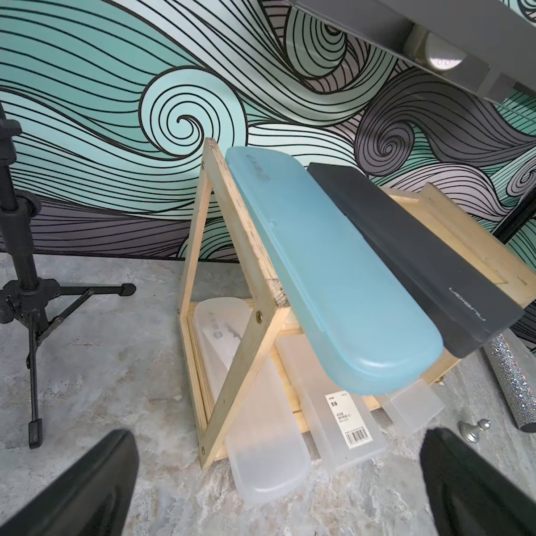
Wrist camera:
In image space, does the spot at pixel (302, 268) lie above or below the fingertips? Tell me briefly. The spot at pixel (302, 268) appears above the fingertips in the image.
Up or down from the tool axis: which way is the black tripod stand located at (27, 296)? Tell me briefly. Move down.
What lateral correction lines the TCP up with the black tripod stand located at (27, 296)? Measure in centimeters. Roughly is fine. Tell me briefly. Close to 23 cm left.
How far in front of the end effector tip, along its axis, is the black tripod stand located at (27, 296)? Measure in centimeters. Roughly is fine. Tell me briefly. Approx. 17 cm.
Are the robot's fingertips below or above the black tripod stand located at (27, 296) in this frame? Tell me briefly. In the frame, the robot's fingertips are below the black tripod stand located at (27, 296).
